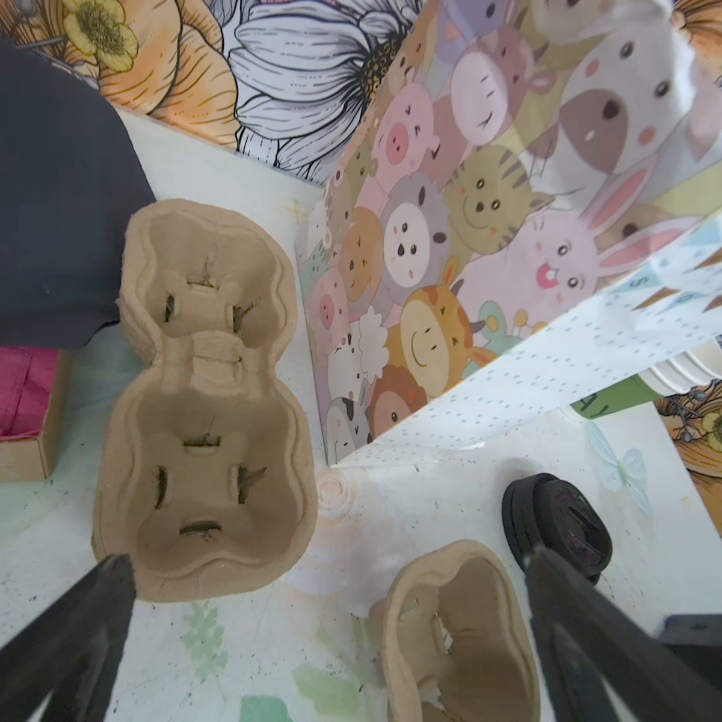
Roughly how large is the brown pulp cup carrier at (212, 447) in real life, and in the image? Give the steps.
Real size ~ 21.3 cm
Edge pixels: (195, 598), (239, 214)
Size in the image = sqrt((239 - 195)**2 + (598 - 214)**2) = 387 px
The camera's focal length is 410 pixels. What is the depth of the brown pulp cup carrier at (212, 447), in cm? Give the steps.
Distance = focal length * real size / size in the image = 410 * 21.3 / 387 = 22.6 cm
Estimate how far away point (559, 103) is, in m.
0.159
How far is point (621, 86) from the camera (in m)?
0.138
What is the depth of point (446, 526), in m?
0.328
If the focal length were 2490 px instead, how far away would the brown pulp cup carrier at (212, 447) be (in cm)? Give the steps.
Distance = focal length * real size / size in the image = 2490 * 21.3 / 387 = 137.0 cm
